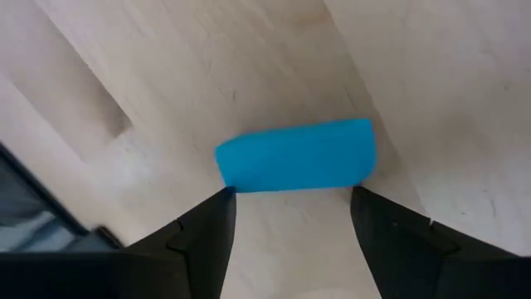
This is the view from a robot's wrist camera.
| the light-blue eraser width estimate (inches) | 0.9 |
| true length of the light-blue eraser (inches) | 2.2 |
| the light-blue eraser observed depth (inches) | 3.7 |
